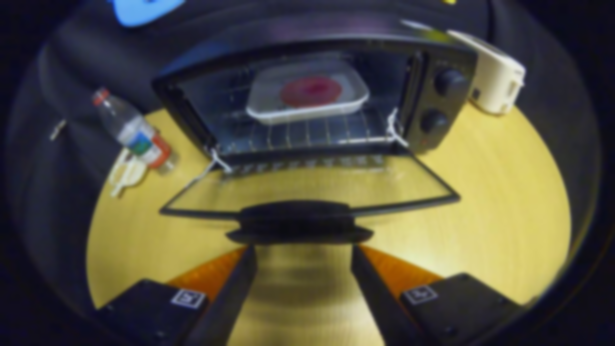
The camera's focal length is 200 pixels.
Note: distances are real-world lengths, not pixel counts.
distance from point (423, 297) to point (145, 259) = 38.0 cm
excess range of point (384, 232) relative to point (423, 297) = 16.7 cm
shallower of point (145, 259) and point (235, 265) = point (235, 265)
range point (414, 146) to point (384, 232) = 13.0 cm
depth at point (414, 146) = 24.0 cm
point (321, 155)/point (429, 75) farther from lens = point (321, 155)
